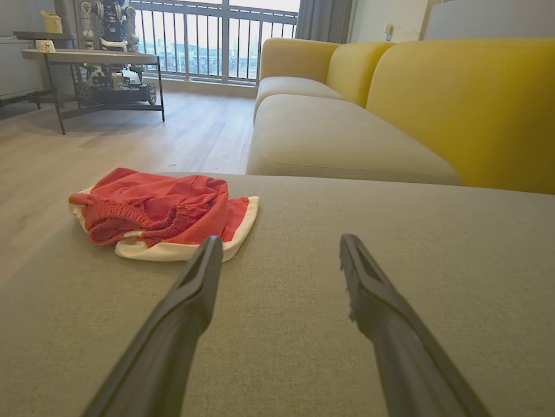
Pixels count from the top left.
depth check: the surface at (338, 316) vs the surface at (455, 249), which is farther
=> the surface at (455, 249)
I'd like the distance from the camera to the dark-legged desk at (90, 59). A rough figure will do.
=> 184 cm
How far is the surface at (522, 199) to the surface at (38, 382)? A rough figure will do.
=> 71 cm
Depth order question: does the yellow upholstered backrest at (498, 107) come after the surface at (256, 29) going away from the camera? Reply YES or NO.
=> NO
